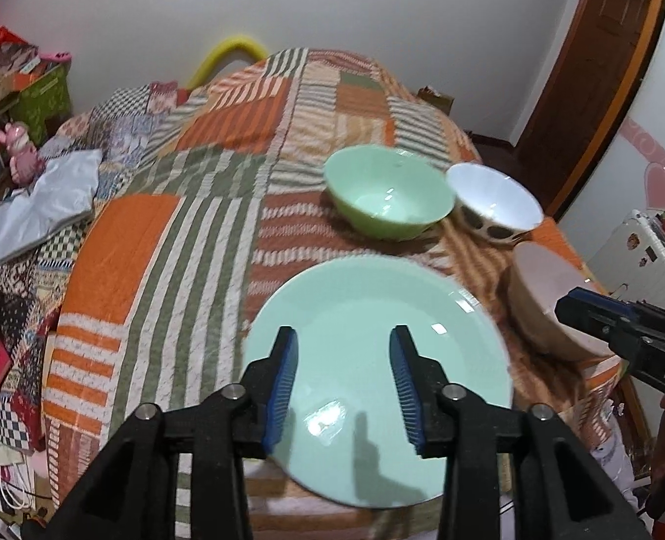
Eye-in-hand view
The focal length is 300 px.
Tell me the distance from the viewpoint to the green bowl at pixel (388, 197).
~0.360 m

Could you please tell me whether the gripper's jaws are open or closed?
Open

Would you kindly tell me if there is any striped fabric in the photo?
Yes, there is striped fabric in the photo.

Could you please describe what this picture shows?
A black gripper with blue-lined fingers is held over a pale green plate, with several bowls nearby on a patchwork striped cloth.

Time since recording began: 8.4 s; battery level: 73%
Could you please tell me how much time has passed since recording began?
8.4 s

